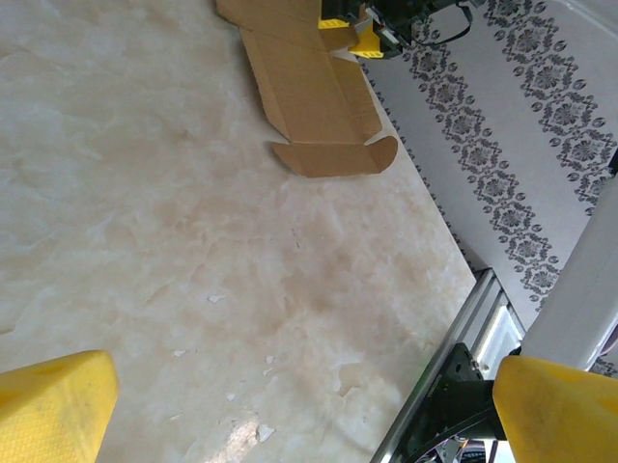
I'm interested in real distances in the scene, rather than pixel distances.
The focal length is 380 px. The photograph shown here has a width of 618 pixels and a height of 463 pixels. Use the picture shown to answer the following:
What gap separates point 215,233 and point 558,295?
321 mm

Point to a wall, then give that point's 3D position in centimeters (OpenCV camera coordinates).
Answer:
(521,145), at (34.3, -14.0, 58.9)

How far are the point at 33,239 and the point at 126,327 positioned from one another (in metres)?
0.083

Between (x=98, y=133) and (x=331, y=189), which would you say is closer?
(x=98, y=133)

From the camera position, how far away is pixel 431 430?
16.67 inches

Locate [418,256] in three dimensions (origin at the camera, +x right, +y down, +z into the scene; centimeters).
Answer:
(16.6, 3.1, 54.3)

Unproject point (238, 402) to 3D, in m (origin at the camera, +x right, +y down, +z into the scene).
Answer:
(-0.050, 0.133, 0.299)

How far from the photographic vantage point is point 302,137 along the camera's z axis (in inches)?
17.97

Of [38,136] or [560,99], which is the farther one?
[560,99]

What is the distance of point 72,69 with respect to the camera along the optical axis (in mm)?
299

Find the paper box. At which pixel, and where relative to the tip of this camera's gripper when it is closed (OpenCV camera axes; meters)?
(309, 87), offset (0.008, -0.228, 0.405)

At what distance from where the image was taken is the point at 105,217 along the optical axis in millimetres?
280

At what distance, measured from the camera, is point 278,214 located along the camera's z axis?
0.393 metres

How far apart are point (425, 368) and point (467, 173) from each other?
1.168ft

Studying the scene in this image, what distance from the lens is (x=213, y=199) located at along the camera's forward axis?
34.8 centimetres

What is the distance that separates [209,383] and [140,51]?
29.9 centimetres

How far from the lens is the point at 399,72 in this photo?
662mm

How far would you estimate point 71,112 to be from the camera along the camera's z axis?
0.288m

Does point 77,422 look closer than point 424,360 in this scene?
Yes
